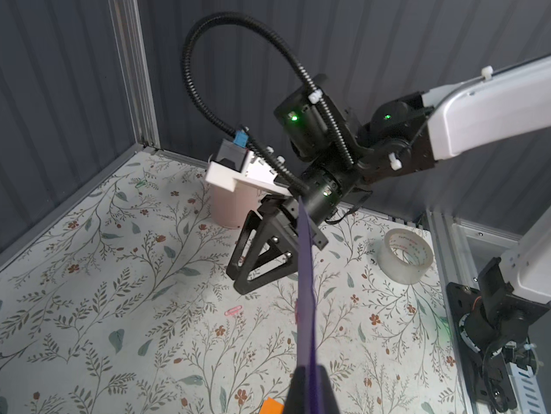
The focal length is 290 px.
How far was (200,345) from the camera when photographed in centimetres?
42.5

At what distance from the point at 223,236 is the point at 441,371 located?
0.427 m

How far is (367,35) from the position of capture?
1.723 feet

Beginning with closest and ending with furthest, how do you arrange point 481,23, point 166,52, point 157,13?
1. point 481,23
2. point 157,13
3. point 166,52

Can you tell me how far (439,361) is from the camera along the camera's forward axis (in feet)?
1.424

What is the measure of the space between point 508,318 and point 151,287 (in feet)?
1.748

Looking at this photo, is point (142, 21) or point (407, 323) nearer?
point (407, 323)

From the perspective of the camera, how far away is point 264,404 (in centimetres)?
37.8

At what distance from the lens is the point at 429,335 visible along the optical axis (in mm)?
463

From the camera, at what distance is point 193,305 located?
0.467m

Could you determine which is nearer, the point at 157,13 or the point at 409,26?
the point at 409,26

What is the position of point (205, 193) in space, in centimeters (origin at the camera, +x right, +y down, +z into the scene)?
(-14.6, -2.6, 65.1)

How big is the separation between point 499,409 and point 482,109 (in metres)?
0.386

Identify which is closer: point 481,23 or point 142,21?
point 481,23

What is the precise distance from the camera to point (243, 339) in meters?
0.434

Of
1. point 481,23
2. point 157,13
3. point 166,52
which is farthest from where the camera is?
point 166,52

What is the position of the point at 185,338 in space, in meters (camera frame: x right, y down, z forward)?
(-0.125, 0.176, 0.430)

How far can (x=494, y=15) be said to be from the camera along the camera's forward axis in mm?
453

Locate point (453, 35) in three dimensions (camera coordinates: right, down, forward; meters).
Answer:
(0.311, -0.280, 0.485)

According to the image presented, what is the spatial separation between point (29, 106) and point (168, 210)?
25.2 cm

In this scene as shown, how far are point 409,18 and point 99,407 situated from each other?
69.7 cm

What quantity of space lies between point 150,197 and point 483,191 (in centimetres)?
73.4

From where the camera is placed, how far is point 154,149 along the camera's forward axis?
0.769 meters
